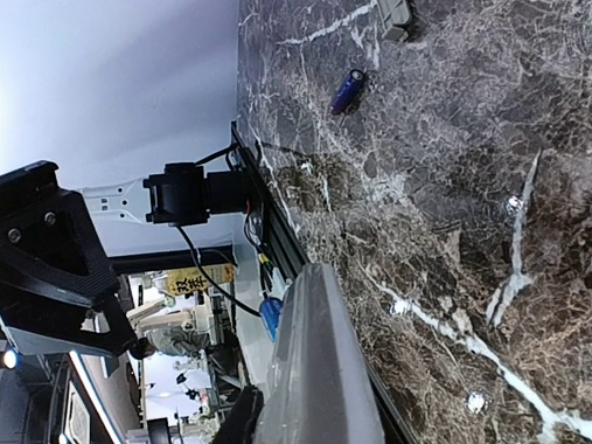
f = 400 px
what is distance of the spot at x=222, y=50 to the camera
Use inches. Digits only.
26.0
Of the spot at x=485, y=399 and the spot at x=424, y=422, which lies nearer to the camera?
spot at x=485, y=399
What's nearer the camera in this picture, the spot at x=589, y=122 or the spot at x=408, y=75?
spot at x=589, y=122
What depth does the camera see the spot at x=432, y=323 at? Use inches. Digits only.
7.5
I need the actual distance from the spot at x=408, y=75 to the spot at x=485, y=399, not the on-screen one. Use inches. Digits only.
6.2
What's the depth of the spot at x=251, y=192 in this frame? Use inches. Digits only.
21.8
dist the spot at x=222, y=50 to the spot at x=589, y=122? Use inches. Digits only.
26.2
